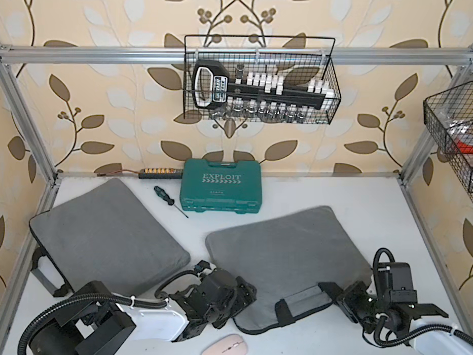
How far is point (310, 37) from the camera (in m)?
0.921
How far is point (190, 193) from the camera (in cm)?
112.5
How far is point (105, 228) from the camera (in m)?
1.064
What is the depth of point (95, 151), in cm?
118.9
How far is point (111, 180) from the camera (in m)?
1.207
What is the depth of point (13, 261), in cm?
107.5
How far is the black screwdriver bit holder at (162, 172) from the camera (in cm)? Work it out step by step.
Edges: (140, 172), (183, 172)
True size: about 14.2 cm
Size in pixels = 183 - 140 = 43 px
Focal length: about 370 px
Distance from the camera = focal length * true size / size in pixels = 370 * 14.2 / 43 = 122.2 cm
